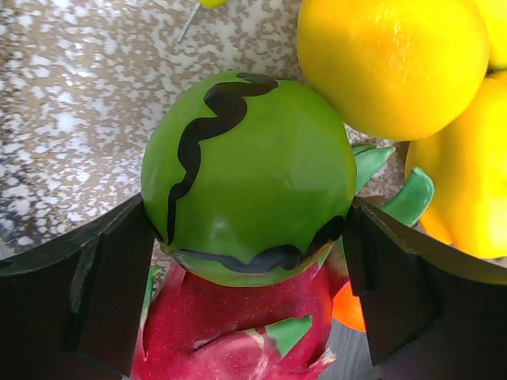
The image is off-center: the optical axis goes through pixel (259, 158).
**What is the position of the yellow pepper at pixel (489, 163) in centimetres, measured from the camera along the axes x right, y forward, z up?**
(10.0, 15.7, -0.2)

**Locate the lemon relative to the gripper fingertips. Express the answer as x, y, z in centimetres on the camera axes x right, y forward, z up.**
(4.8, -2.8, 5.7)

